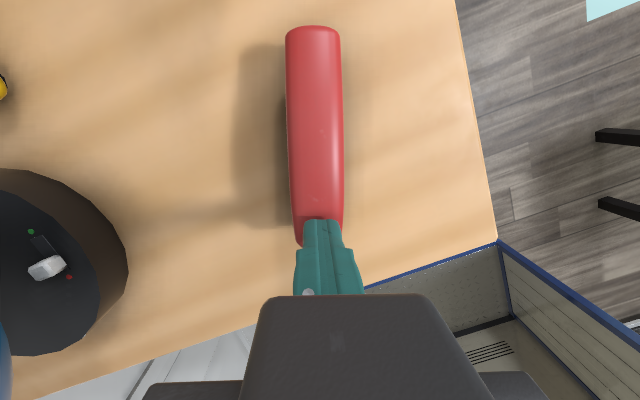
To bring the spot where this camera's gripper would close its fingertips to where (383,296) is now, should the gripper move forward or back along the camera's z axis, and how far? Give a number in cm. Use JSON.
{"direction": "back", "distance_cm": 11.9}

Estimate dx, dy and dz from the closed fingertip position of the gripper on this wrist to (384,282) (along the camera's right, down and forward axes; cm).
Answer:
(23.1, 27.7, 78.6)

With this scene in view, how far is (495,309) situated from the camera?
100.9 cm

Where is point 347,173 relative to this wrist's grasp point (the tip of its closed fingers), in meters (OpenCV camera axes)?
(0.022, -0.042, 0.056)

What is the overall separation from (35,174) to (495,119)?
1148 millimetres

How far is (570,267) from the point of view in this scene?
1151 millimetres

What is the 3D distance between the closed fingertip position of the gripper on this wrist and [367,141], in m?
0.091

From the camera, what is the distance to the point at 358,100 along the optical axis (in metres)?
0.205

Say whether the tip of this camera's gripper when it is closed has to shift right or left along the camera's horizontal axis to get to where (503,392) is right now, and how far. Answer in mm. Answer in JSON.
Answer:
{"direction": "right", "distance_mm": 36}

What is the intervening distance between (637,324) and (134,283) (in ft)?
6.362

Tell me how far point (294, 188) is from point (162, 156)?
0.124m

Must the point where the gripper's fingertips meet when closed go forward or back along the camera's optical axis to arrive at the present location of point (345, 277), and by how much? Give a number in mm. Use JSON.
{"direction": "back", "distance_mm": 62}

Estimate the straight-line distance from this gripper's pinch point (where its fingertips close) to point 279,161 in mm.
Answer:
80

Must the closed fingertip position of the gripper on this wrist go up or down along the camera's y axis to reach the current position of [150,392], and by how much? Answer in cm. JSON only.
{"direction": "down", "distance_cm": 1.9}

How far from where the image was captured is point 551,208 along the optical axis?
1.057 m

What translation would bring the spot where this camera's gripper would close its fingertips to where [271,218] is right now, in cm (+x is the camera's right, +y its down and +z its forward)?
(-4.4, -0.3, 6.7)

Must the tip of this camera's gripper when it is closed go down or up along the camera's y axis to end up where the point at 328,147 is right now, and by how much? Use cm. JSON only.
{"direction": "up", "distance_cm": 5.2}

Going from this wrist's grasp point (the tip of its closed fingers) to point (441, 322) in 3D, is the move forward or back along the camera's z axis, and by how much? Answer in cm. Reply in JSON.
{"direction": "back", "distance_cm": 12.5}

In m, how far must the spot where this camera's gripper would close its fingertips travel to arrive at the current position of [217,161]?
0.111

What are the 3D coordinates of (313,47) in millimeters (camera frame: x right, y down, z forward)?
(-4, -88, 153)
